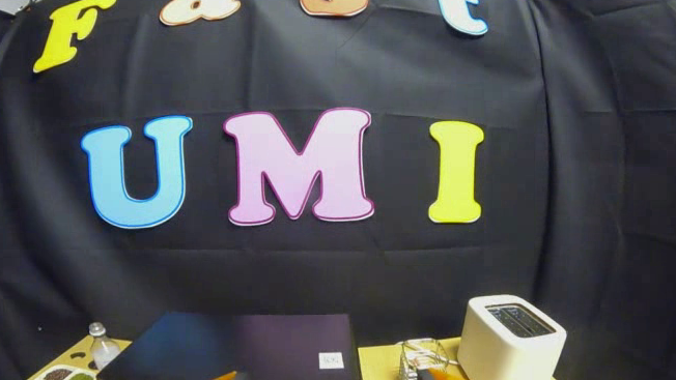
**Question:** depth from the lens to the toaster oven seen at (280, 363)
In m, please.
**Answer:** 0.344 m.

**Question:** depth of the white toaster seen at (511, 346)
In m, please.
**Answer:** 0.405 m.

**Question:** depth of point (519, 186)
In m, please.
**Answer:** 0.922 m.

